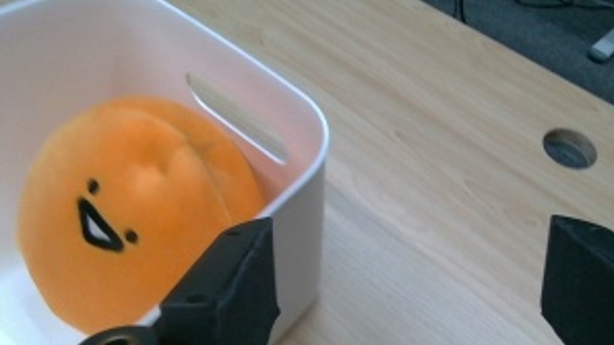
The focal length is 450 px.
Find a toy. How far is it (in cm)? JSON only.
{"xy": [131, 209], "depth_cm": 18.6}
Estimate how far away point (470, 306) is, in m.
0.313
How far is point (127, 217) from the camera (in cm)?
18.6
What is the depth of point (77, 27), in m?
0.239
